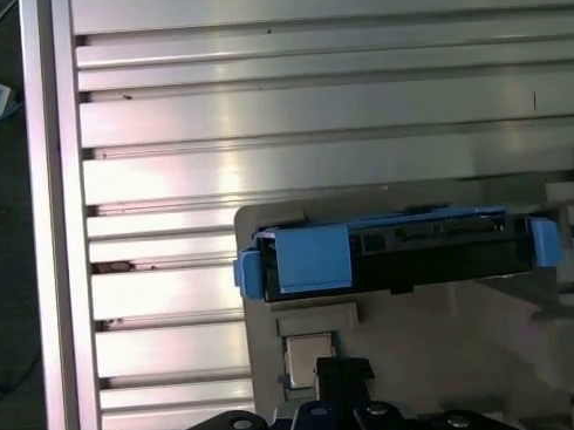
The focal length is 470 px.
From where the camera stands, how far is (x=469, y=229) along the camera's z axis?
16.9 cm

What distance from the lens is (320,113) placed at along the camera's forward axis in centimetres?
32.4

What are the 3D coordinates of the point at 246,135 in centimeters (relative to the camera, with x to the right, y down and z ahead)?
(-2.8, -5.6, 32.6)

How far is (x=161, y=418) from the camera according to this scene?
0.33m

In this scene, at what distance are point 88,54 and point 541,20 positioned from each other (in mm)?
324

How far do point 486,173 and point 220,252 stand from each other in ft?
0.64

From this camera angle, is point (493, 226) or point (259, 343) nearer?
point (493, 226)

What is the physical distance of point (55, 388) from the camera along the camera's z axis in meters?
0.33

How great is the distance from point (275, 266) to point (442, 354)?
0.20 metres

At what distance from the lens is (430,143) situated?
1.057 feet

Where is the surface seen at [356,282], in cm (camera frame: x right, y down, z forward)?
(2.5, 2.4, 16.8)

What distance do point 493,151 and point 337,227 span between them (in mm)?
207

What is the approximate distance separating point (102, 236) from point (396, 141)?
21.6cm

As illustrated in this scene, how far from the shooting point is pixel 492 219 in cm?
16.9

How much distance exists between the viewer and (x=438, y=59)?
322 millimetres

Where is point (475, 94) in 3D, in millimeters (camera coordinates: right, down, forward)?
(134, -86, 321)

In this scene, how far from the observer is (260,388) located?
0.32 m

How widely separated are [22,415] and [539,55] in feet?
4.36

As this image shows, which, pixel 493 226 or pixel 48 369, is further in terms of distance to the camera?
pixel 48 369

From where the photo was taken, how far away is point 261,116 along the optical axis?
1.068 ft
